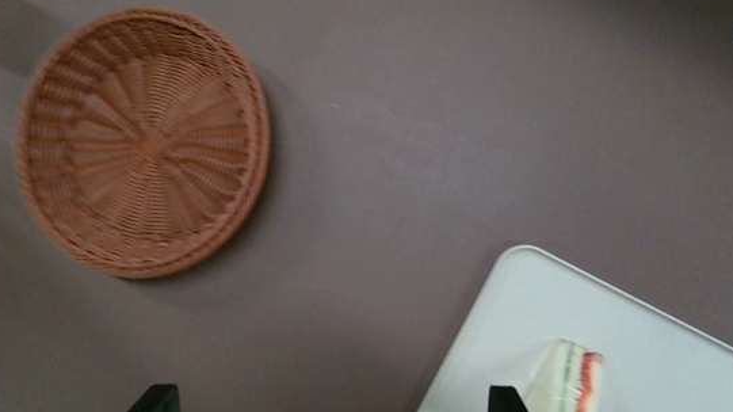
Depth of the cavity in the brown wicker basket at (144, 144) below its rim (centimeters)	5cm
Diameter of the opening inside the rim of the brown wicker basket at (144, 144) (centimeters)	27cm
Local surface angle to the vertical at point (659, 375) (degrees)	90 deg
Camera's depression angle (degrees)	82 deg
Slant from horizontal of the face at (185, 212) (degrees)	3 deg
